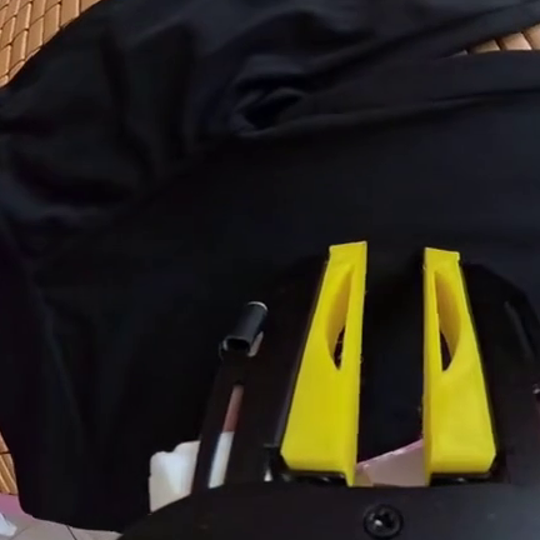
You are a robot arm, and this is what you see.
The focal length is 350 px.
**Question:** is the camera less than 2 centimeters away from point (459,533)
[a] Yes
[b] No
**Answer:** b

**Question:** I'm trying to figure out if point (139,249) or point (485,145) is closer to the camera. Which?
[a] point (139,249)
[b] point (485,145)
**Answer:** b

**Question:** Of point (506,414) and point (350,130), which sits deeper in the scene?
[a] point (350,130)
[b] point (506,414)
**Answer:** a

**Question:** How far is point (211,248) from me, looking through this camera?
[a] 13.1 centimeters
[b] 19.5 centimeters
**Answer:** b

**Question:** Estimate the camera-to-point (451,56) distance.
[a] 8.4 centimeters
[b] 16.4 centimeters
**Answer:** b

